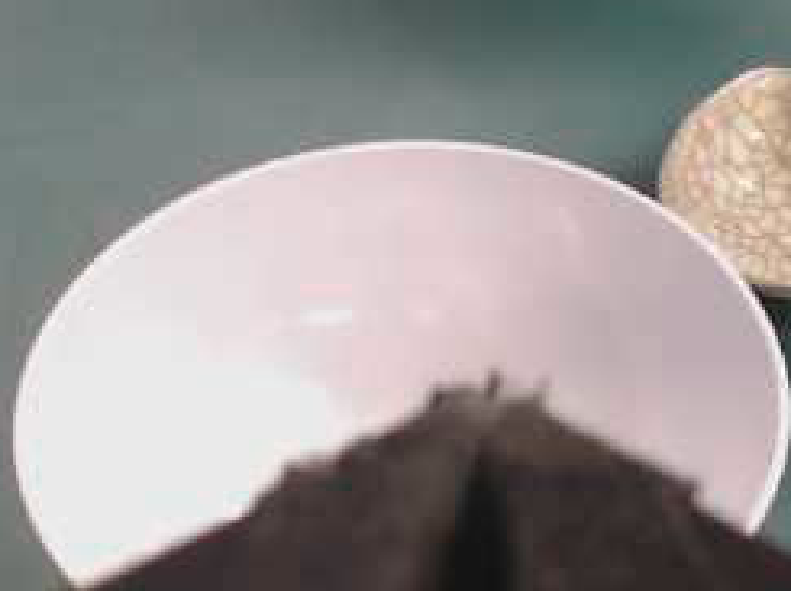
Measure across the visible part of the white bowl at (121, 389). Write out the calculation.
Actual size: about 15.6 cm
Edges: (20, 379), (766, 318)
Apparent size = sqrt((766 - 20)^2 + (379 - 318)^2) = 748 px
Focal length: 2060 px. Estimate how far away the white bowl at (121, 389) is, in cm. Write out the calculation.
Distance = focal length * actual size / apparent size = 2060 * 15.6 / 748 = 43.0 cm
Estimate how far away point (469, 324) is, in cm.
48.4
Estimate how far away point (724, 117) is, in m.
0.54
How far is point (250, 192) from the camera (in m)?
0.47
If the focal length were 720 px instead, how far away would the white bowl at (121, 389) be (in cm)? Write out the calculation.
Distance = focal length * actual size / apparent size = 720 * 15.6 / 748 = 15.0 cm
